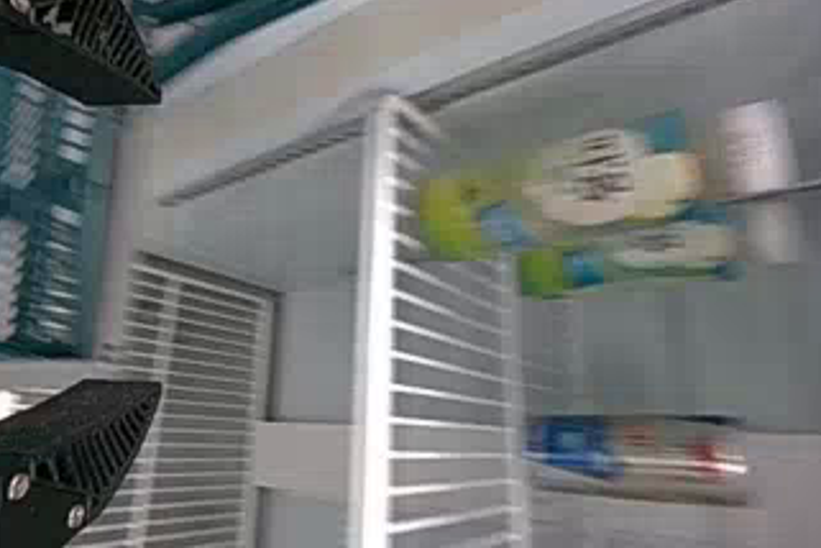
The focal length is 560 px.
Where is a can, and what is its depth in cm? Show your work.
Location: (633, 457)
Edges: (636, 416), (636, 498)
Apparent span = 498 - 416 = 82 px
Physical span ≈ 5.0 cm
Depth = focal length * physical span / apparent span = 560 * 5.0 / 82 = 34.1 cm
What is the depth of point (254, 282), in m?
0.798
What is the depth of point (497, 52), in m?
0.308
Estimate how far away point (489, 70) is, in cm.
32.3
